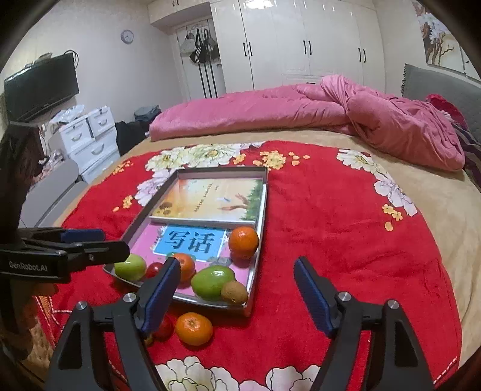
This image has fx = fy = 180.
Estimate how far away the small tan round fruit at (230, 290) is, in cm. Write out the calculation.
True size: about 2.7 cm
Edges: (221, 289), (248, 294)
Size in the image = sqrt((248 - 221)^2 + (294 - 289)^2) = 27 px
Distance from the camera = focal length * true size / size in the image = 180 * 2.7 / 27 = 18.0 cm
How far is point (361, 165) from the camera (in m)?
0.370
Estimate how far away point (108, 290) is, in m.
0.221
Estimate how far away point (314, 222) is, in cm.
28.0
